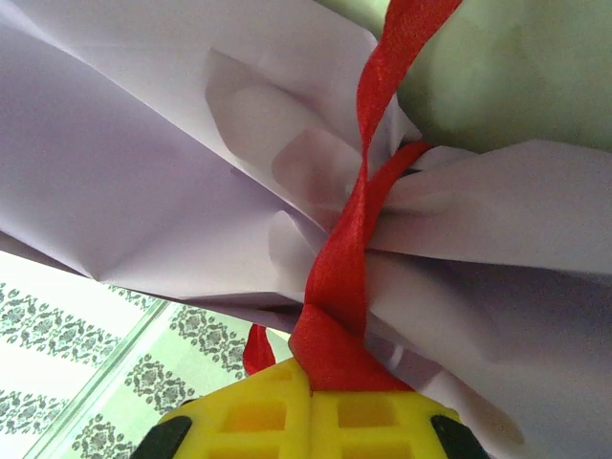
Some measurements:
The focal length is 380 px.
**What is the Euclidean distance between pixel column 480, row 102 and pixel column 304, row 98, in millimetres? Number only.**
44

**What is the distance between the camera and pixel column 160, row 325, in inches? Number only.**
31.2

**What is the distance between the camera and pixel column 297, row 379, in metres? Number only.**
0.077

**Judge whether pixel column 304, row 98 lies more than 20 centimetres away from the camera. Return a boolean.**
false

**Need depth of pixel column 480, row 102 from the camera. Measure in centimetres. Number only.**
9.1

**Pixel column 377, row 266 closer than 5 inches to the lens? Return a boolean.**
true

